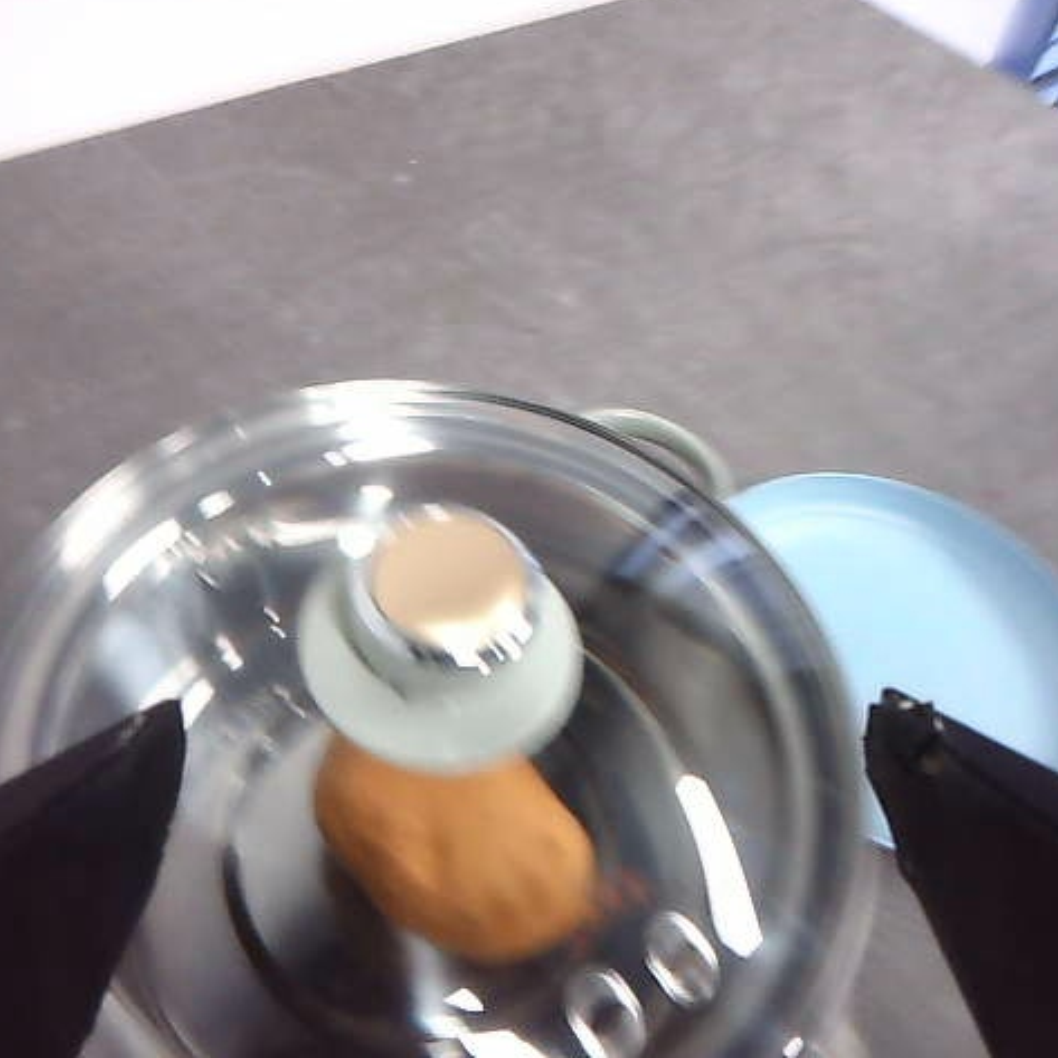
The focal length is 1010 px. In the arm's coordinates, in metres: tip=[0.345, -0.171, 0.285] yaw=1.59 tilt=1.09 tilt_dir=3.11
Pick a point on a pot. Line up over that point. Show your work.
Pot: at (405, 748)
Going straight down, the gripper lands: below the image
Error right in the image ≈ -0.020 m
Error up in the image ≈ 0.054 m
Image right, in the arm's axes = (cos(yaw), sin(yaw)) = (cos(1.59), sin(1.59)) = (-0.019, 1.000)
Image up, in the arm's axes = (-sin(yaw), cos(yaw)) = (-1.000, -0.019)
Move = error right · image right + error up · image up = -0.020 · (-0.019, 1.000) + 0.054 · (-1.000, -0.019) = (-0.054, -0.021) m
Target = tip + move = (0.345, -0.171) + (-0.054, -0.021) = (0.291, -0.192) m
Distance to move = √((-0.054)² + (-0.021)²) = 0.058 m
Lined up already (within 0.02 m)? 0.058 ≥ 0.02, so no
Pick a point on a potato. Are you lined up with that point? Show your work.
Potato: at (452, 853)
Going straight down, the gripper lands: below the image
Error right in the image ≈ -0.007 m
Error up in the image ≈ 0.056 m
Image right, in the arm's axes = (cos(yaw), sin(yaw)) = (cos(1.59), sin(1.59)) = (-0.019, 1.000)
Image up, in the arm's axes = (-sin(yaw), cos(yaw)) = (-1.000, -0.019)
Move = error right · image right + error up · image up = -0.007 · (-0.019, 1.000) + 0.056 · (-1.000, -0.019) = (-0.056, -0.008) m
Target = tip + move = (0.345, -0.171) + (-0.056, -0.008) = (0.289, -0.179) m
Distance to move = √((-0.056)² + (-0.008)²) = 0.057 m
Lined up (within 0.02 m)? 0.057 ≥ 0.02, so no
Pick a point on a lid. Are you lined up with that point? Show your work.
Lid: at (204, 567)
Going straight down, the gripper lands: below the image
Error right in the image ≈ -0.091 m
Error up in the image ≈ 0.138 m
Image right, in the arm's axes = (cos(yaw), sin(yaw)) = (cos(1.59), sin(1.59)) = (-0.019, 1.000)
Image up, in the arm's axes = (-sin(yaw), cos(yaw)) = (-1.000, -0.019)
Move = error right · image right + error up · image up = -0.091 · (-0.019, 1.000) + 0.138 · (-1.000, -0.019) = (-0.136, -0.094) m
Target = tip + move = (0.345, -0.171) + (-0.136, -0.094) = (0.209, -0.265) m
Distance to move = √((-0.136)² + (-0.094)²) = 0.165 m
Lined up (within 0.02 m)? 0.165 ≥ 0.02, so no
